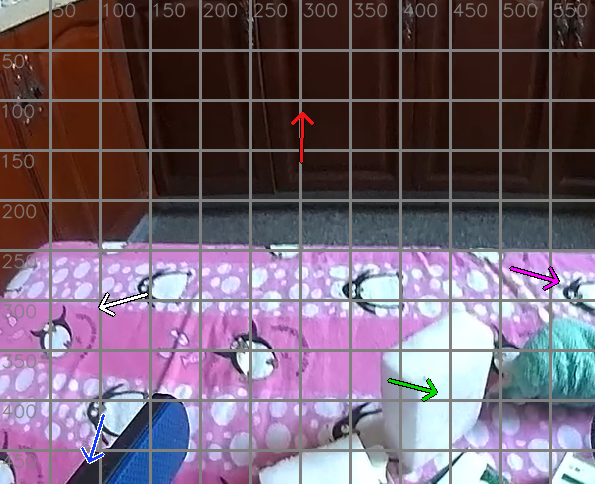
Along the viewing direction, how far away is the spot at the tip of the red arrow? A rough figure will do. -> 1293 mm.
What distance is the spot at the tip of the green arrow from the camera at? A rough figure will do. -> 225 mm.
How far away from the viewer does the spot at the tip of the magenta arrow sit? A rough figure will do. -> 381 mm.
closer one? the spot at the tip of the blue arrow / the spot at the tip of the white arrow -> The spot at the tip of the blue arrow.
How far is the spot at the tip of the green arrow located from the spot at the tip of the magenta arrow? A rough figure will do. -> 227 mm.
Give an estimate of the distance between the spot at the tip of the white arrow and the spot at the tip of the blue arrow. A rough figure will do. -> 367 mm.
